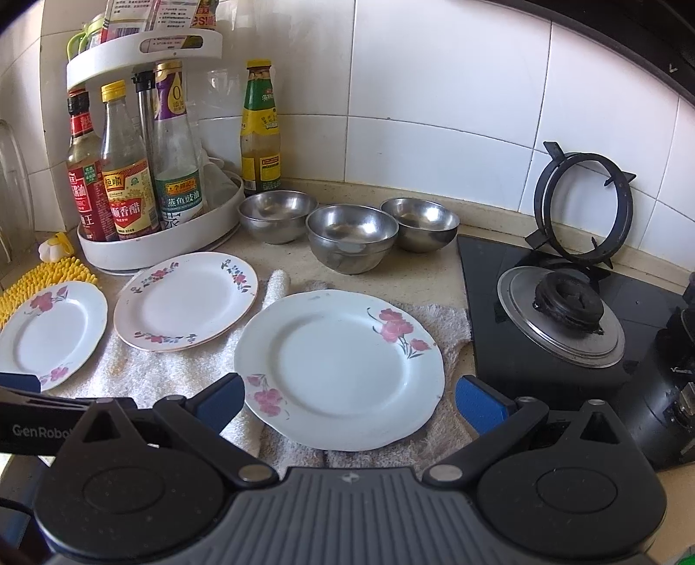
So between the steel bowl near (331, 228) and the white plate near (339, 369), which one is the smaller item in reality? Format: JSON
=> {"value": "steel bowl"}
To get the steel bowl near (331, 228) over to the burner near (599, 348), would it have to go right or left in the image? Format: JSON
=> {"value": "right"}
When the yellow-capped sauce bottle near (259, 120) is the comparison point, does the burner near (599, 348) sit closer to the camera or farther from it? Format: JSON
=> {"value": "closer"}
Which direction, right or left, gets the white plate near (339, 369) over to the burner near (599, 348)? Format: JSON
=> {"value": "right"}
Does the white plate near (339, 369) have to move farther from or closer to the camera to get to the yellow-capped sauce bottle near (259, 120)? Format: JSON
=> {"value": "farther"}
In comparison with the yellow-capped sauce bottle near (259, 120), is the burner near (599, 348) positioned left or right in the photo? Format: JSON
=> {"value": "right"}
